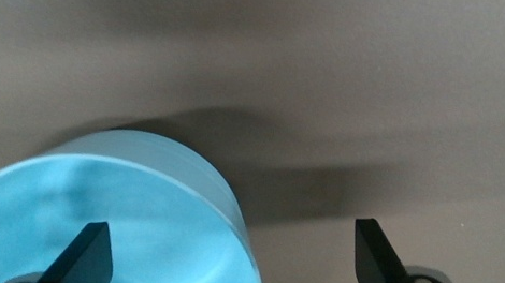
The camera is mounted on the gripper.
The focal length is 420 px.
Q1. What left/right and up/down correction puts the light blue bowl at (186,282) dead ahead of the jaws?
A1. left: 2.7 centimeters; down: 4.6 centimeters

Q2. How far does the TCP still need to travel forward to reach the level of the light blue bowl at (186,282)?
A2. 4.0 centimeters

